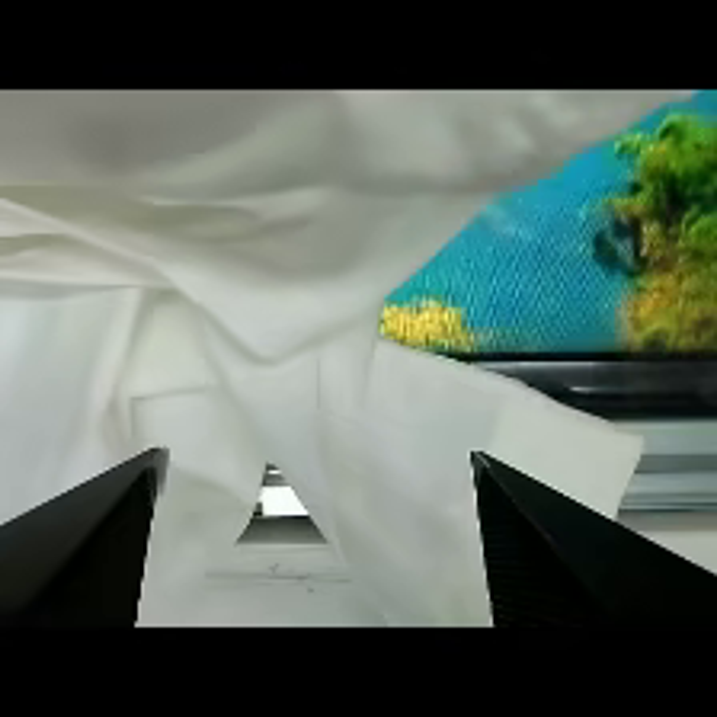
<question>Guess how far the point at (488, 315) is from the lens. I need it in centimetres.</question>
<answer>26.1 cm.</answer>
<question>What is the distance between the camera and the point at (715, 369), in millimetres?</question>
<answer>265 mm.</answer>
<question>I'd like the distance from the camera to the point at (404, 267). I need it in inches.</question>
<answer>10.1 in.</answer>
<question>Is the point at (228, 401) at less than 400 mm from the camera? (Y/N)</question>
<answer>Y.</answer>
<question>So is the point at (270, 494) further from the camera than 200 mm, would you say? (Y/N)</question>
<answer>Y.</answer>
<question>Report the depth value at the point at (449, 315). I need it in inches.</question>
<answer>10.3 in.</answer>
